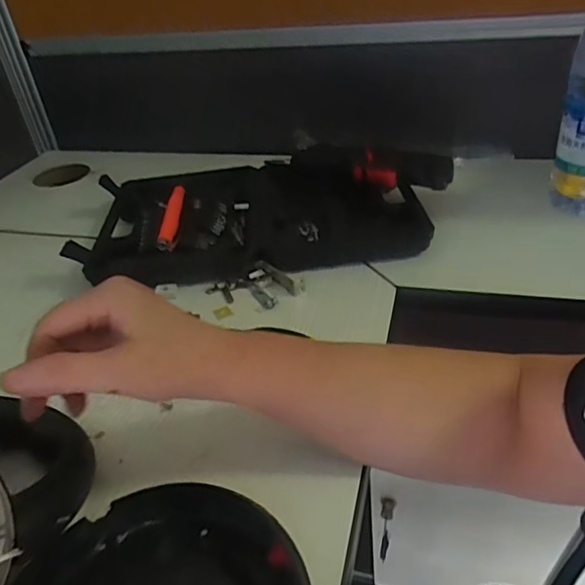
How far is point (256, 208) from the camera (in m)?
0.538
